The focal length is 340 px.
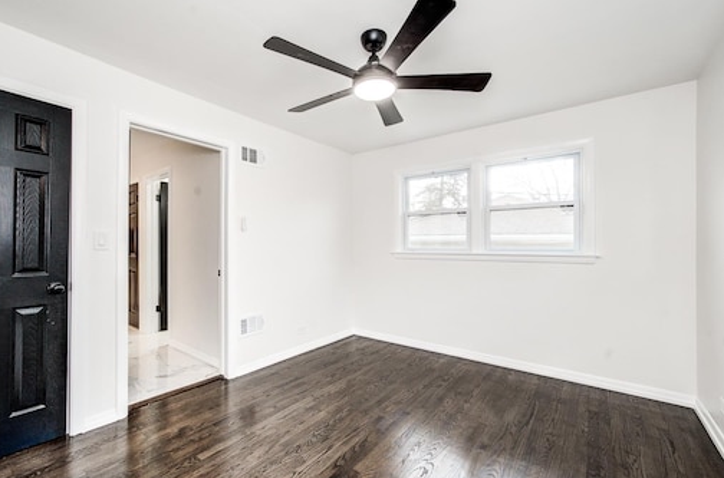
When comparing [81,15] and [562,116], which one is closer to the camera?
[81,15]

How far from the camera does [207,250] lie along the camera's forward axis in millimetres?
3430

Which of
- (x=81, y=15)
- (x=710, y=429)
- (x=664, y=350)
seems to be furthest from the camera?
(x=664, y=350)

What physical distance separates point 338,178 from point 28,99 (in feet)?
10.1

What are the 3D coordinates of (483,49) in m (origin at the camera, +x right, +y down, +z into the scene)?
(0.77, -1.22, 2.27)

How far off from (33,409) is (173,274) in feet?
6.68

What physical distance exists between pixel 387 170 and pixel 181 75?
2607mm

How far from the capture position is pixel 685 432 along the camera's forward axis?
240 centimetres

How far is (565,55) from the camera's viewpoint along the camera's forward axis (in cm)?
238

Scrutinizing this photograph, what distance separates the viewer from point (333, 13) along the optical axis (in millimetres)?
1892

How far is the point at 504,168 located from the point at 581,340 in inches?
70.6

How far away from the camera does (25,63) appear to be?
6.51 ft

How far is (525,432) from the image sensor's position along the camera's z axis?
7.74ft

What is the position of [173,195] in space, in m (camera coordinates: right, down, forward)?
(-2.20, -0.50, 3.86)

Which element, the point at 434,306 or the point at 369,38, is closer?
the point at 369,38

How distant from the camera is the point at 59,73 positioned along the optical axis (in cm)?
212

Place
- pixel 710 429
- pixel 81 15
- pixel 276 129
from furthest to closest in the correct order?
pixel 276 129 > pixel 710 429 > pixel 81 15

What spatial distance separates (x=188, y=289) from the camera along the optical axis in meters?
3.68

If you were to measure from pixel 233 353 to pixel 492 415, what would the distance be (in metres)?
2.27

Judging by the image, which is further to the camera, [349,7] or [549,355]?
[549,355]

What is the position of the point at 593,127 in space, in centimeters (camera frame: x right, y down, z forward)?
(204, -99, 318)

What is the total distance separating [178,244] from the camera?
382cm

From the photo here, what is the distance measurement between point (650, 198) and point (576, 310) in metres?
1.10
